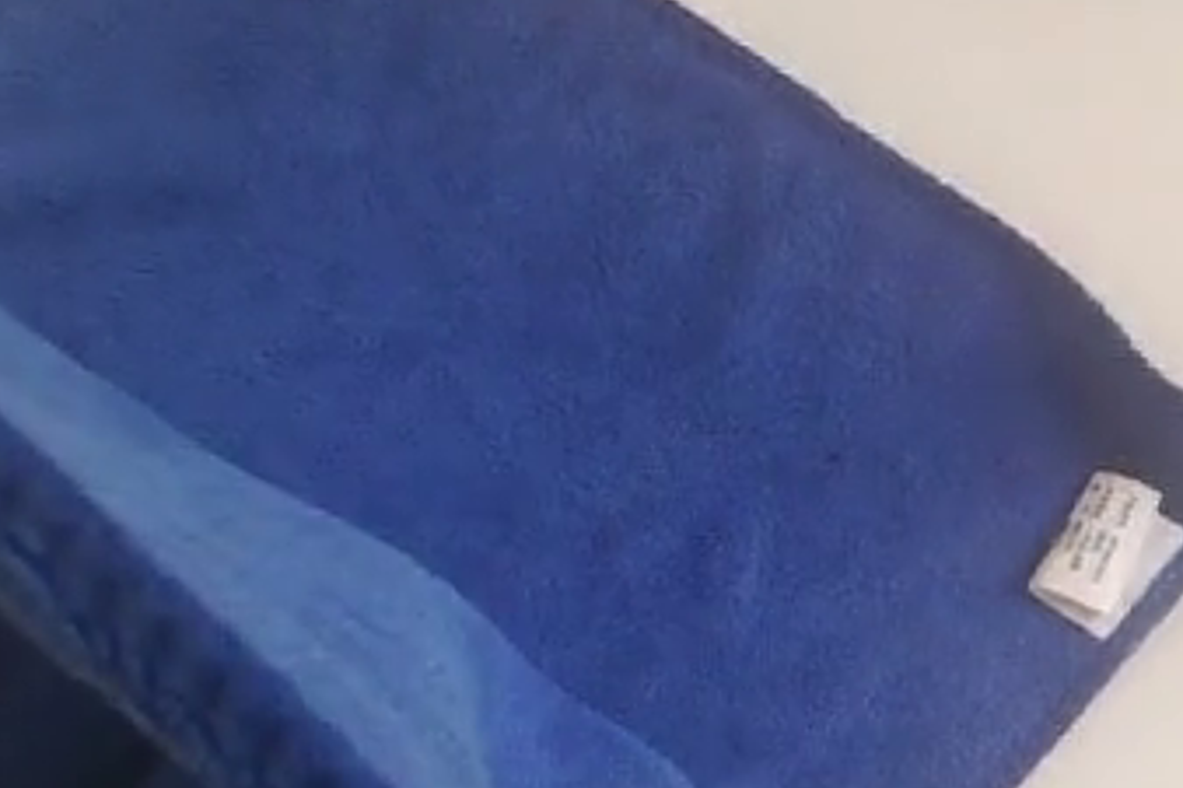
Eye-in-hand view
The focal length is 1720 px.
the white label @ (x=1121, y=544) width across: 2 cm
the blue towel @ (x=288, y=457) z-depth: 34 cm
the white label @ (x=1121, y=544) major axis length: 3 cm
